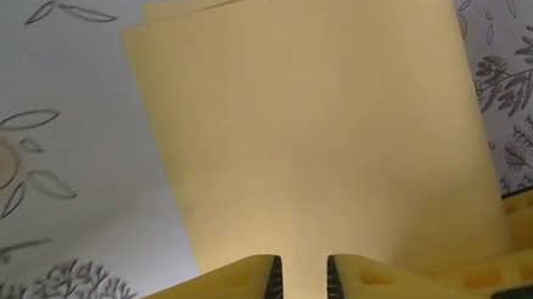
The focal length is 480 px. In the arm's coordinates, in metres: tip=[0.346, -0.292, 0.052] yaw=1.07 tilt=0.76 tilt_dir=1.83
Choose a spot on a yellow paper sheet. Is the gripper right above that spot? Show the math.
Yellow paper sheet: pixel (312, 107)
Going straight down, the gripper lands at: (228, 240)
Error right in the image ≈ 0.021 m
Error up in the image ≈ 0.034 m
Image right, in the arm's axes = (cos(yaw), sin(yaw)) = (cos(1.07), sin(1.07)) = (0.480, 0.877)
Image up, in the arm's axes = (-sin(yaw), cos(yaw)) = (-0.877, 0.480)
Move = error right × image right + error up × image up = 0.021 × (0.480, 0.877) + 0.034 × (-0.877, 0.480) = (-0.020, 0.035) m
Target = tip + move = (0.346, -0.292) + (-0.020, 0.035) = (0.326, -0.257) m
Length of the move = √((-0.020)² + 0.035²) = 0.040 m
Lined up (within 0.02 m)? 0.040 ≥ 0.02, so no
